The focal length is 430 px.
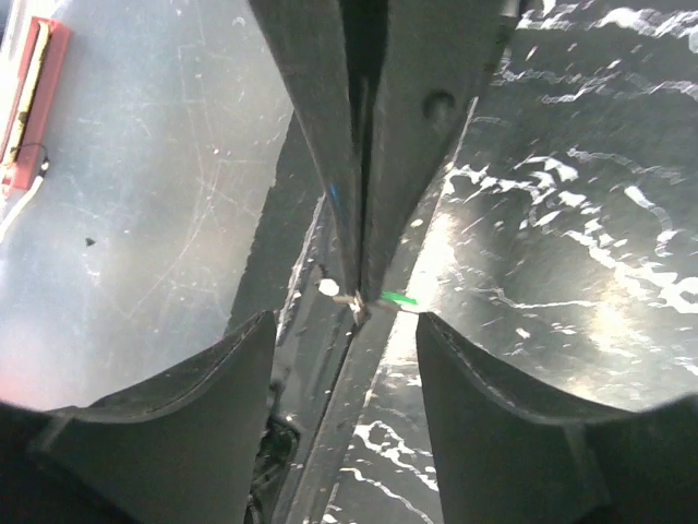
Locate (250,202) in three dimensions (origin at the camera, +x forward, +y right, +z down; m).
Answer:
(0.398, -0.092, -0.059)

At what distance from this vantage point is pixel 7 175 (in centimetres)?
50.2

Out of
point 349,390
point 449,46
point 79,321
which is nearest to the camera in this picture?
point 449,46

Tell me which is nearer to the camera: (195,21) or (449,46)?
(449,46)

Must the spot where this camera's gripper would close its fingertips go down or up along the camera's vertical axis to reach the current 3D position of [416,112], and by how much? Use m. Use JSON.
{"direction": "up", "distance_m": 0.055}

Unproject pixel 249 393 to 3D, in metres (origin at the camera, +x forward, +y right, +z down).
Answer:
(0.115, -0.027, 0.034)

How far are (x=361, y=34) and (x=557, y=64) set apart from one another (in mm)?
272

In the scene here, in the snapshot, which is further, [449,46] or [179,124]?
[179,124]

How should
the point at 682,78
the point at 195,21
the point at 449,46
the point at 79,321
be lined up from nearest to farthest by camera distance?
the point at 449,46 < the point at 682,78 < the point at 195,21 < the point at 79,321

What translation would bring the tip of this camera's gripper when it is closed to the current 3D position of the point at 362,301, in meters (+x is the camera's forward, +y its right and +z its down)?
(0.006, 0.006, -0.007)

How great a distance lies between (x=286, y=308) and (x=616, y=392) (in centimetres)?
25.9

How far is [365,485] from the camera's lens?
1.146 ft

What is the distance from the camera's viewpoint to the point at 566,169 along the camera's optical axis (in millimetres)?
296

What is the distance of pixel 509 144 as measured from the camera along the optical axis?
311 mm

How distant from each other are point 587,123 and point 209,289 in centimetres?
34.5

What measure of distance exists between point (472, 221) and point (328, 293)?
0.436 feet

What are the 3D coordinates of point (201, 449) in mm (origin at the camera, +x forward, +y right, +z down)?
(79, -28, 34)

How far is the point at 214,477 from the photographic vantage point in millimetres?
87

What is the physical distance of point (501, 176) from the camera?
0.313 m

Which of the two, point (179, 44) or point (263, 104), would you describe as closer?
point (263, 104)

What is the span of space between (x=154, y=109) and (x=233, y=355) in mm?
433

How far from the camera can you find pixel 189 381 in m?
0.085

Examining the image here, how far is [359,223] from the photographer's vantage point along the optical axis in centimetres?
13.0

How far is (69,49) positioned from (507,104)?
0.512 meters

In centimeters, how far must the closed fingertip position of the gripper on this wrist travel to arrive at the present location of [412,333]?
19.7

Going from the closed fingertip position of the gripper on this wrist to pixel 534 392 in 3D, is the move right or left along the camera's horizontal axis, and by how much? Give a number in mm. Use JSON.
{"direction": "right", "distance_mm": 37}

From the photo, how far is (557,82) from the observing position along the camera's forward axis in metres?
0.299
